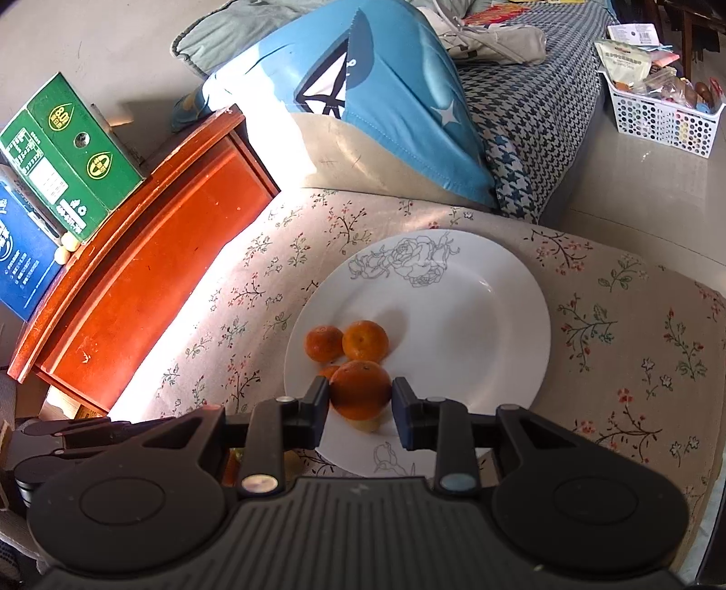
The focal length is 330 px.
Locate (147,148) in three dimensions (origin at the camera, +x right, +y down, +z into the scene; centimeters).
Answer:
(-49.1, -36.5, 61.7)

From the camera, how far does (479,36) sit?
0.336m

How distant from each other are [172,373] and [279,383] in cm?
17.7

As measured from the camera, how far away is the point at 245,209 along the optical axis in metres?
0.473

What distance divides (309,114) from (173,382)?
0.345m

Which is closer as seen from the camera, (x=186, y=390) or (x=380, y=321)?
(x=380, y=321)

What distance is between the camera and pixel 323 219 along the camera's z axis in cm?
39.2

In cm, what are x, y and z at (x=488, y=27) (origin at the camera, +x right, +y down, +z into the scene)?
(20.3, -42.8, 36.0)

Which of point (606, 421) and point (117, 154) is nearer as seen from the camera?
point (606, 421)

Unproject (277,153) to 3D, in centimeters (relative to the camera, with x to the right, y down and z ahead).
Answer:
(-11.1, -21.1, 42.8)

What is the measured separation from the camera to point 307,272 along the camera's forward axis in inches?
13.96

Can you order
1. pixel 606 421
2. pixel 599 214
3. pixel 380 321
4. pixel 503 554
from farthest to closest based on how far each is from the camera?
pixel 599 214
pixel 380 321
pixel 606 421
pixel 503 554

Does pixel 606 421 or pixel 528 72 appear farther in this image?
pixel 528 72

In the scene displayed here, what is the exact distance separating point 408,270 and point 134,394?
1.283 feet

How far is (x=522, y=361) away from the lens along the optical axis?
193 millimetres

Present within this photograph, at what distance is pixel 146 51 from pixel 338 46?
679 mm

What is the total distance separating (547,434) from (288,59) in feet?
1.161

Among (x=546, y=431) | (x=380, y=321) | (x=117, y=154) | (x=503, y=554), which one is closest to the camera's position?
(x=503, y=554)

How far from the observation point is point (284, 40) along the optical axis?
0.246 metres

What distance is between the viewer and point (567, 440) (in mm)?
64

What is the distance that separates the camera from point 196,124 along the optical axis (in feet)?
1.519

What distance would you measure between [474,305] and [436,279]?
0.136ft

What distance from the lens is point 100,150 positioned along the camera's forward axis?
0.279 m
